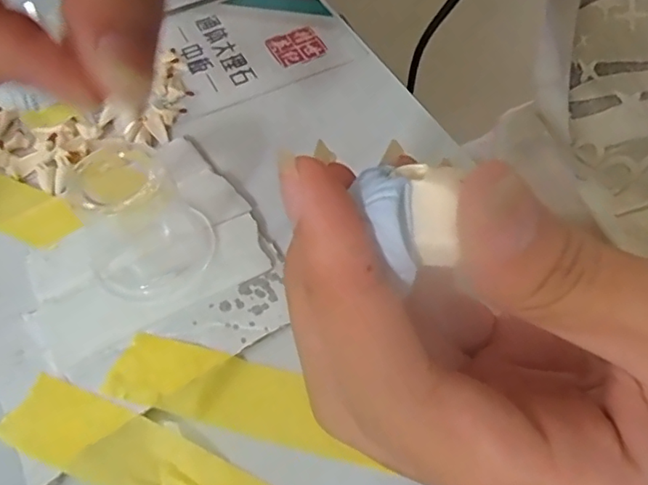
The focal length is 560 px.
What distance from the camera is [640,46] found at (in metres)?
0.200

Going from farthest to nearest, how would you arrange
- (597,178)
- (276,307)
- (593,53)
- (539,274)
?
1. (597,178)
2. (593,53)
3. (276,307)
4. (539,274)

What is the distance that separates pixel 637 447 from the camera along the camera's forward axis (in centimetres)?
8.8

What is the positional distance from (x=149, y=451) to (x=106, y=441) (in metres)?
0.012

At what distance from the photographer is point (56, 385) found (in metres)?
0.154

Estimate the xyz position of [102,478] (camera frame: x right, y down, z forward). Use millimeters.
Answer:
(-56, 60, 140)

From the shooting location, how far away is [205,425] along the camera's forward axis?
0.482 feet

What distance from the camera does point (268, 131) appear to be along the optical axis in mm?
212

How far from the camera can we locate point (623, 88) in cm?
21.7

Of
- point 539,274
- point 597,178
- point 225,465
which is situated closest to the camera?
point 539,274

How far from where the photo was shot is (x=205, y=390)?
0.495 feet

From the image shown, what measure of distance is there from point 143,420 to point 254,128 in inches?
4.50

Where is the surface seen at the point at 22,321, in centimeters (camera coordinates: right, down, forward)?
(-9.0, 2.4, 16.6)

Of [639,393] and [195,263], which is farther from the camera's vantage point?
[195,263]

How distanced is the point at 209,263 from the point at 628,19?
0.559 feet

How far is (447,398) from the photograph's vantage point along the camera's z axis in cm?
8.4

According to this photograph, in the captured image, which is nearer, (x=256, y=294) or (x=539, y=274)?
(x=539, y=274)

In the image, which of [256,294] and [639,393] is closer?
[639,393]

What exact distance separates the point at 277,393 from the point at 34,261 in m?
0.090

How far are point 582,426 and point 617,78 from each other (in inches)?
6.78

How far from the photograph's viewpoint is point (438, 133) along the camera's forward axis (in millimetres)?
199

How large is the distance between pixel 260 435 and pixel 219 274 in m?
0.051

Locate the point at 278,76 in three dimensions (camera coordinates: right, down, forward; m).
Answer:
(-0.019, -0.069, 0.231)
